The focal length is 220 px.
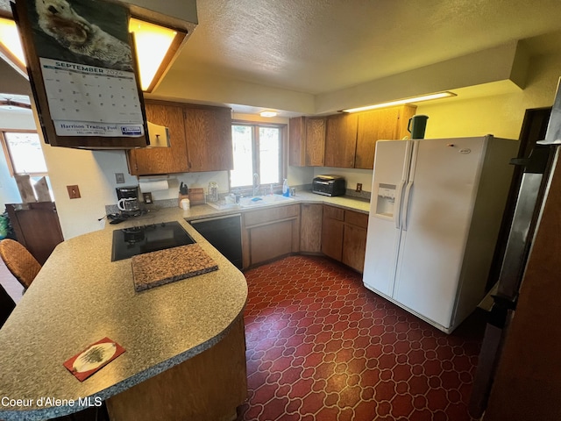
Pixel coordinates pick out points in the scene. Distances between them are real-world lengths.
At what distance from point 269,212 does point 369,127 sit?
5.32ft

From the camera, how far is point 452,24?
1.39m

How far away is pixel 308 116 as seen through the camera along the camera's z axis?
130 inches

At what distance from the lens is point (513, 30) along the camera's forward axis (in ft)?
4.76

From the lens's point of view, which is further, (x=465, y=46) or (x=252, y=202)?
(x=252, y=202)

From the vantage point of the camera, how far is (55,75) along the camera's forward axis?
0.76 metres

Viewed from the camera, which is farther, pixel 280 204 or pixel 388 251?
pixel 280 204

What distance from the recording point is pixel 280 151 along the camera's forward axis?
11.9 ft

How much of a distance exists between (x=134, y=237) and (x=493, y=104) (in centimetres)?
337

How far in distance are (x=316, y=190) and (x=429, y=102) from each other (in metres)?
1.76

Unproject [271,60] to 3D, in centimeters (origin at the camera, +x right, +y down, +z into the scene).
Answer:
(-8, -130, 194)

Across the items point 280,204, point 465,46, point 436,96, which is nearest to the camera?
point 465,46

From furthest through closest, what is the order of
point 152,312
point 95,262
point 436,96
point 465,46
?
point 436,96 → point 465,46 → point 95,262 → point 152,312

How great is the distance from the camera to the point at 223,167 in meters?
2.73

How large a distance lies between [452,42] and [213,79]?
2.08m

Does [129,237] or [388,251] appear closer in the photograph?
[129,237]

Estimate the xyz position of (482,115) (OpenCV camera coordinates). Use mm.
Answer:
(1969, -927, 2191)

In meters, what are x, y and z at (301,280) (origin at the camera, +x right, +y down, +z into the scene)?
(0.25, 0.86, 2.77)

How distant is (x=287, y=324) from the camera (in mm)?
2064

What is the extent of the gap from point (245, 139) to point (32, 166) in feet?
15.0

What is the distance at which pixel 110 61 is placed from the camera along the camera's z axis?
0.83 metres

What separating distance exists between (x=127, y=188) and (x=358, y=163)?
2.71m

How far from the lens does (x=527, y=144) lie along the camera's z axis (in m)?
2.07
